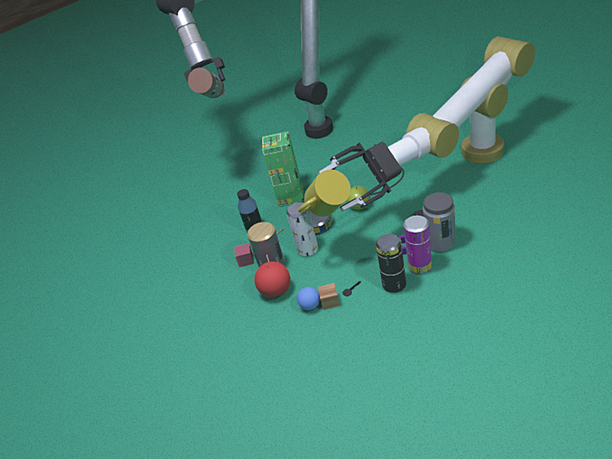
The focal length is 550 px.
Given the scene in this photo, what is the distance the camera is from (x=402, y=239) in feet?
4.322

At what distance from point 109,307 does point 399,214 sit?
2.490ft

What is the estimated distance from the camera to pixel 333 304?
1210mm

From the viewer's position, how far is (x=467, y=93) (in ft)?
4.405

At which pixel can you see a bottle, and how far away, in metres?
(206, 83), 1.342 metres

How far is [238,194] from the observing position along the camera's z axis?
1400 millimetres

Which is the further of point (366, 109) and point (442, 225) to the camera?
point (366, 109)

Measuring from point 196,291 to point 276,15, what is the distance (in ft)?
6.032

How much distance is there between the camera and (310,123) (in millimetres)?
1761

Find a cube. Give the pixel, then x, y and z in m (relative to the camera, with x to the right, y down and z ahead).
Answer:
(244,255), at (-0.151, 0.063, 1.354)

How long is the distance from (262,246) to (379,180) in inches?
12.11

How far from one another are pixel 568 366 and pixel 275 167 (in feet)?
2.700

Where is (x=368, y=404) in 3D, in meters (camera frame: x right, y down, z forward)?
(0.115, 0.323, 1.021)

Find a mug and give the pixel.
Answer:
(326, 193)

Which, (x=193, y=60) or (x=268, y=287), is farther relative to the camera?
(x=193, y=60)

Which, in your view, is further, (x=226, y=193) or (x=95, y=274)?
(x=226, y=193)

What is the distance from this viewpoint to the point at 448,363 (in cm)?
105.2

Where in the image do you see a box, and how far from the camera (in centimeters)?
[282, 168], 145.3 centimeters

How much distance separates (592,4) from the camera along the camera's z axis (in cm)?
210.9

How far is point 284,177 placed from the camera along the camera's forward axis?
147.0 centimetres

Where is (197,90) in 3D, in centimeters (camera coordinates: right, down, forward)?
(-26.3, -33.8, 134.5)
